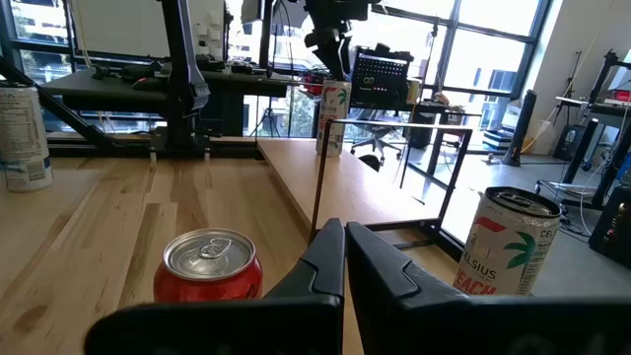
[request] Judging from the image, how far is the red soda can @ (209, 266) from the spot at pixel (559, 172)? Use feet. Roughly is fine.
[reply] 17ft.
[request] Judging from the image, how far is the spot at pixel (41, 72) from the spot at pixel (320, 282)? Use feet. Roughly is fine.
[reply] 12ft.
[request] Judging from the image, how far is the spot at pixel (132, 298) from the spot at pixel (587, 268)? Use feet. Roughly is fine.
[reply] 9ft.
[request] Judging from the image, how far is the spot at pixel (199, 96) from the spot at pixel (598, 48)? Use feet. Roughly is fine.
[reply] 19ft.
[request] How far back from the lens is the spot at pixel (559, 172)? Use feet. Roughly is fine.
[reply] 14ft.
